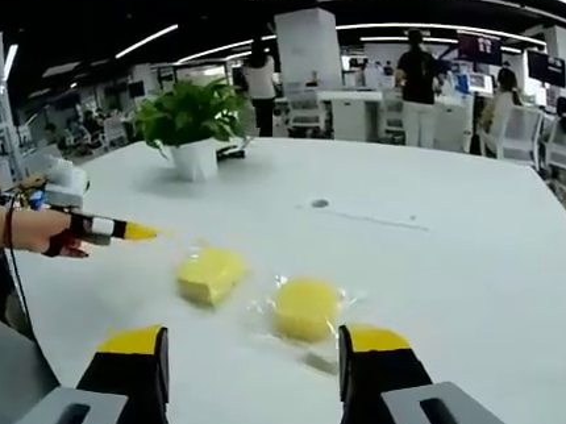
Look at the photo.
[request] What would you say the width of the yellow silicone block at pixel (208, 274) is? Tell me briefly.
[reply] Roughly 10.0 centimetres.
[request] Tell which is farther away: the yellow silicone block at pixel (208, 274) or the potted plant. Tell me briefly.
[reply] My answer is the potted plant.
